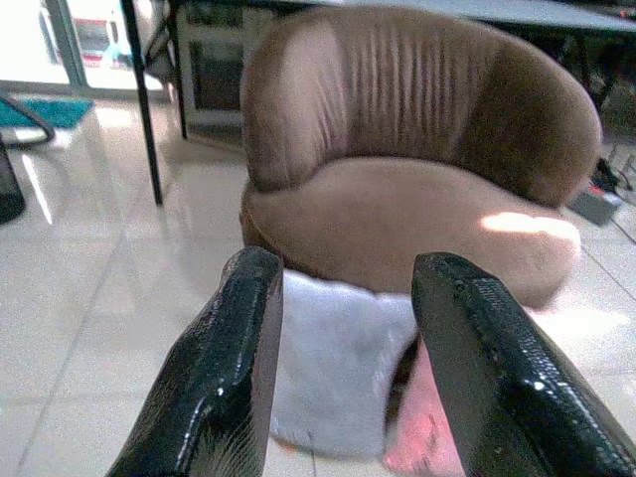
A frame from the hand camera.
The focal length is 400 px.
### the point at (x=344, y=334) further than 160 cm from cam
No

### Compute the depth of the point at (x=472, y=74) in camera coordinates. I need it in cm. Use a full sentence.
Seen from the camera, the point at (x=472, y=74) lies at a depth of 102.1 cm.

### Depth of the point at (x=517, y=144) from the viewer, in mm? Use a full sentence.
Along the camera's viewing axis, the point at (x=517, y=144) is 978 mm out.

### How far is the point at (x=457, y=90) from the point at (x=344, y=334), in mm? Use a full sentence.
The distance from the point at (x=457, y=90) to the point at (x=344, y=334) is 721 mm.

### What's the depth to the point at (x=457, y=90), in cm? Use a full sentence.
The camera is separated from the point at (x=457, y=90) by 103.1 cm.

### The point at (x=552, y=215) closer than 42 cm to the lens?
No

